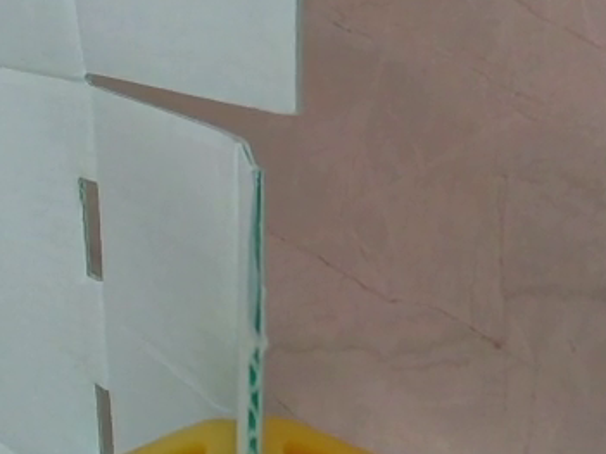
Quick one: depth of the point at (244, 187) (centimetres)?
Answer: That's 9.4 cm.
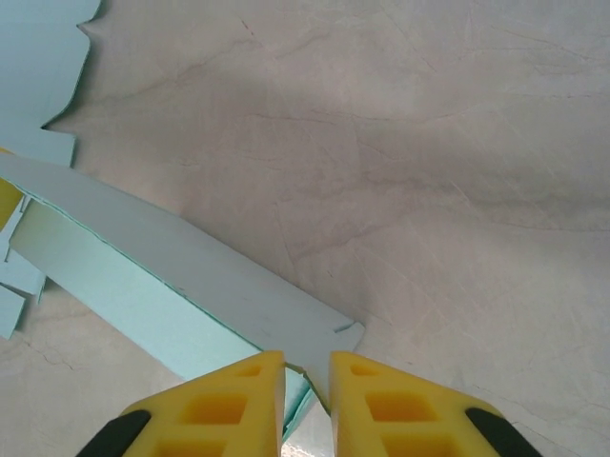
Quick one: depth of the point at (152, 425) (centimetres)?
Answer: That's 6.0 cm.
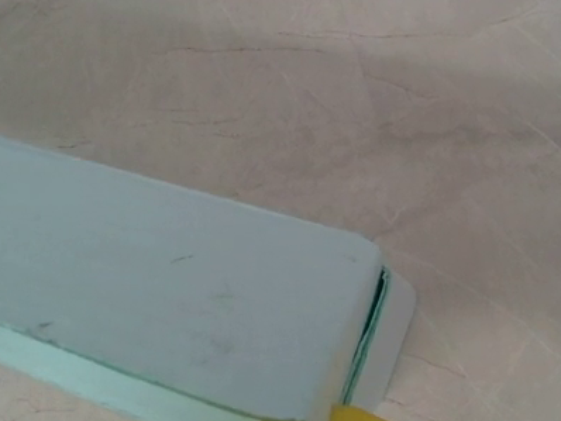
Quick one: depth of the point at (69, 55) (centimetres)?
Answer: That's 25.1 cm.
